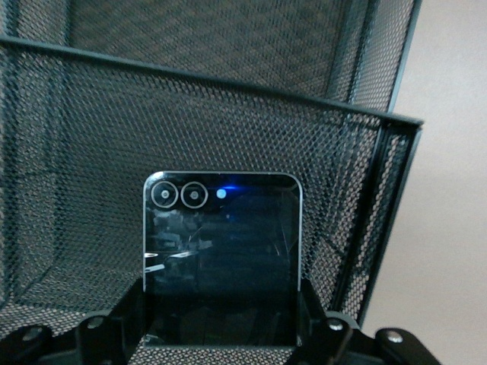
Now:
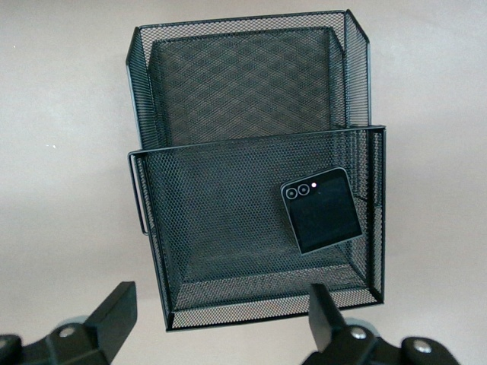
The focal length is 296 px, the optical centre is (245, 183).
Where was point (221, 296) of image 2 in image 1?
hidden
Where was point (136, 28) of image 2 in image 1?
out of view
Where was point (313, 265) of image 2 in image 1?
hidden
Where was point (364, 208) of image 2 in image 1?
[333, 268]
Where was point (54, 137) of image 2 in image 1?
out of view
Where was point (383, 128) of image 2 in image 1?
[417, 125]
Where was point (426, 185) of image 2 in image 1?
[429, 246]
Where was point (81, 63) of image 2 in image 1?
out of view
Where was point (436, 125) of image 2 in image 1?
[468, 167]
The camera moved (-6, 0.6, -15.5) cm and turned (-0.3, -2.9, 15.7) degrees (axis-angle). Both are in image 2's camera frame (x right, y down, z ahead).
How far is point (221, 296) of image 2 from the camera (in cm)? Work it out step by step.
In image 1: hidden, so can't triangulate
Depth ≈ 36.0 cm
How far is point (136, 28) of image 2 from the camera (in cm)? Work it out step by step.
In image 1: out of view, so can't triangulate
Depth ≈ 31.9 cm
